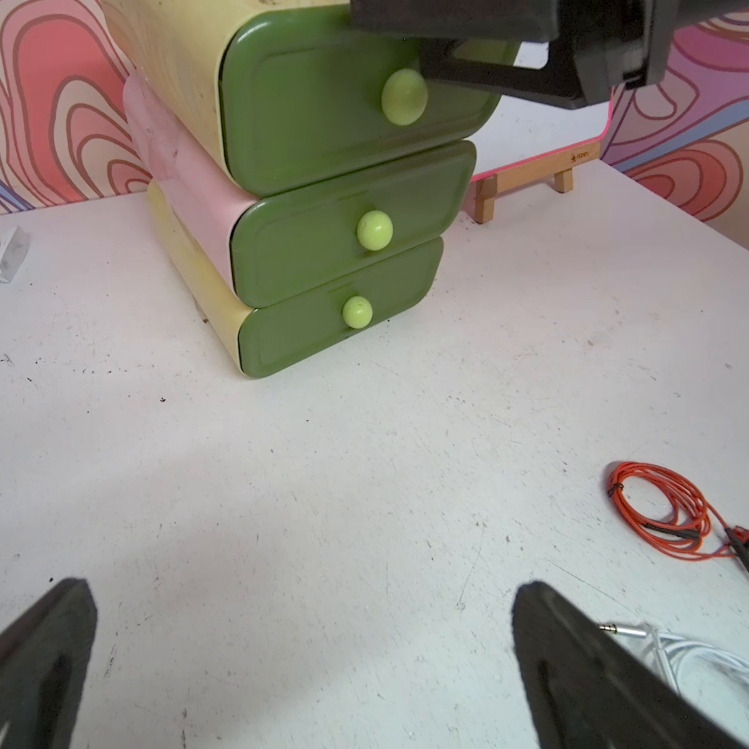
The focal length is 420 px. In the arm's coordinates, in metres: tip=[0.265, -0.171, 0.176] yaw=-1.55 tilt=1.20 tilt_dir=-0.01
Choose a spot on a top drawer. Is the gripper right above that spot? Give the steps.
Top drawer: at (334, 96)
Going straight down, the gripper lands at: (291, 697)
Offset right in the picture ≈ 0.010 m
Offset up in the picture ≈ 0.205 m
Picture right, in the arm's axes = (cos(yaw), sin(yaw)) = (cos(-1.55), sin(-1.55)) = (0.021, -1.000)
Picture up, in the arm's axes = (-sin(yaw), cos(yaw)) = (1.000, 0.021)
Move = offset right * picture right + offset up * picture up = 0.010 * (0.021, -1.000) + 0.205 * (1.000, 0.021) = (0.205, -0.006) m
New position = tip + move = (0.265, -0.171) + (0.205, -0.006) = (0.470, -0.177) m
Length of the move = sqrt(0.205^2 + (-0.006)^2) = 0.205 m
Lined up (within 0.02 m)? 0.205 >= 0.02, so no
